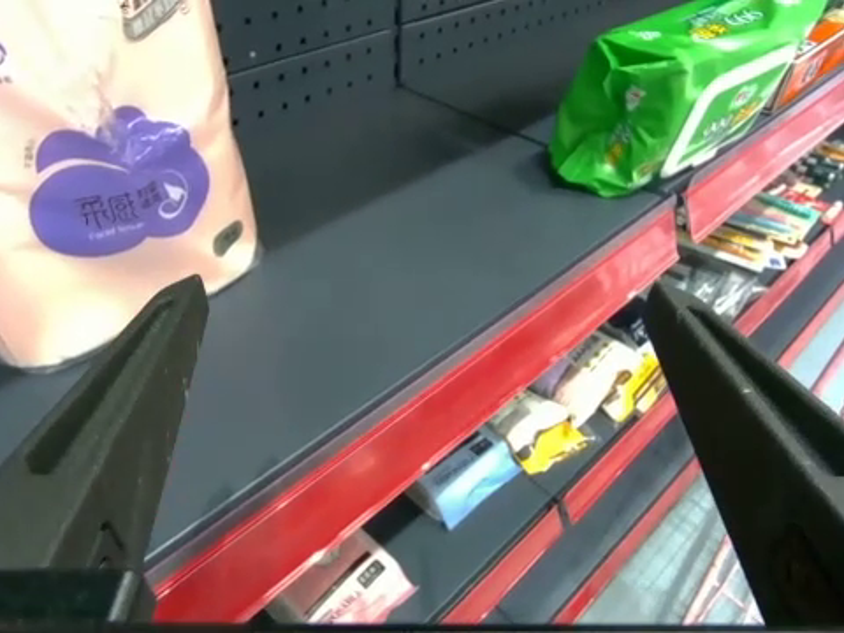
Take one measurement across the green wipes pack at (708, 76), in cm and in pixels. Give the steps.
Physical span ≈ 18.7 cm
Edges: (551, 139), (806, 37)
Apparent span = √((806 - 551)² + (139 - 37)²) = 275 px
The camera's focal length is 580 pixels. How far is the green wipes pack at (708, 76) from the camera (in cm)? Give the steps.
Distance = focal length · physical span / apparent span = 580 · 18.7 / 275 = 39.4 cm
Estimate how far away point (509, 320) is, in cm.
32.9
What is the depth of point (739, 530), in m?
0.095
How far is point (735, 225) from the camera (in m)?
1.052
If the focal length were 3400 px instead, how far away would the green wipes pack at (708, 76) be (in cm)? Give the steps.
Distance = focal length · physical span / apparent span = 3400 · 18.7 / 275 = 231.2 cm
